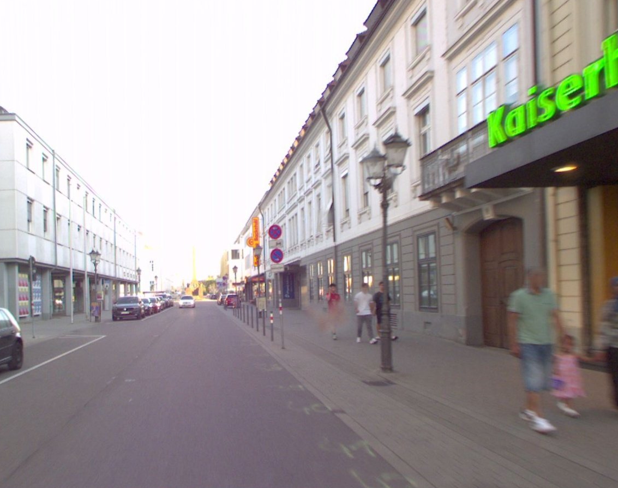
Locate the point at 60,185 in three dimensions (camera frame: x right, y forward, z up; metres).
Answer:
(-18.17, 36.39, 4.33)

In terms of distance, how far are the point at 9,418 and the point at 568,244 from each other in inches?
408

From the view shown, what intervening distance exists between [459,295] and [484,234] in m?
1.74

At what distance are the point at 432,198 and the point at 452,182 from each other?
1500 millimetres

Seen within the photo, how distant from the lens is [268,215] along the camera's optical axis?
2222 inches

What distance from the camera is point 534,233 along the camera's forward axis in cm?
1247

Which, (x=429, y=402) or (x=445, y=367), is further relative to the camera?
(x=445, y=367)

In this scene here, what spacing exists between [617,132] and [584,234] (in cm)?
386

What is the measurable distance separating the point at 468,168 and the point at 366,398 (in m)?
4.98

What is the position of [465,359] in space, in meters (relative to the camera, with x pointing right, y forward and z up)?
(3.24, 12.17, -2.49)

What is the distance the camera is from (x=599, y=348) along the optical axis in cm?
688

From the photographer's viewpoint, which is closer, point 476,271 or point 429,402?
point 429,402

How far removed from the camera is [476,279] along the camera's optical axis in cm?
1540

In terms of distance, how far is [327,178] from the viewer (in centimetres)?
3037

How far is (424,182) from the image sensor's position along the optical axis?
1586cm

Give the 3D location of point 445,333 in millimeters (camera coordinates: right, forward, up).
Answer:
(3807, 16348, -2647)

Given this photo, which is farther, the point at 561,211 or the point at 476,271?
the point at 476,271

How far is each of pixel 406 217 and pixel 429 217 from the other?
1810 millimetres

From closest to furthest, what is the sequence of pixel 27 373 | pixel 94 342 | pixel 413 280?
pixel 27 373 < pixel 94 342 < pixel 413 280

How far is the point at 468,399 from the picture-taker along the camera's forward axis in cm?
777

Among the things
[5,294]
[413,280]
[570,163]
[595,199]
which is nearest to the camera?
[570,163]

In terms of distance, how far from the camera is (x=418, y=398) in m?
8.05

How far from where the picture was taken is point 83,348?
14.8 m
